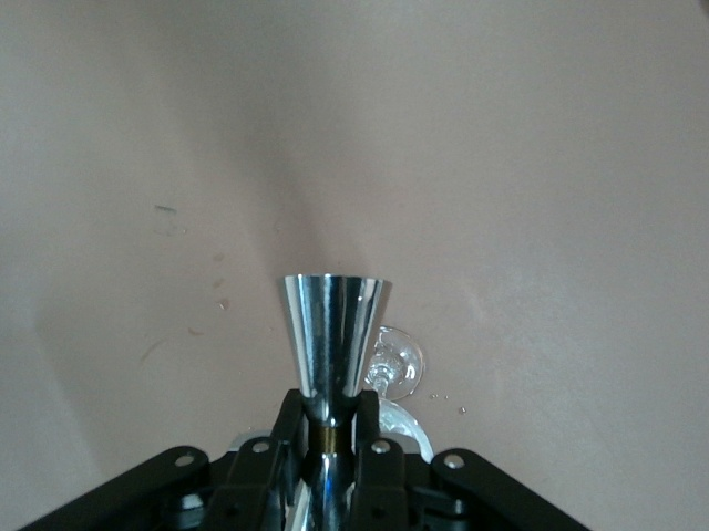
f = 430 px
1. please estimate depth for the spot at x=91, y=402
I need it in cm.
41.6 cm
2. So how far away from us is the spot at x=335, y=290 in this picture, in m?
0.132 m
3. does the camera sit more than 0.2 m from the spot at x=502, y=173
yes
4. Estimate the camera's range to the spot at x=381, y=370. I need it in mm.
367 mm
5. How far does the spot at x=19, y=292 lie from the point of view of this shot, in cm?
40.1 cm
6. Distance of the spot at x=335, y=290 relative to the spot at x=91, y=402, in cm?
40.1 cm
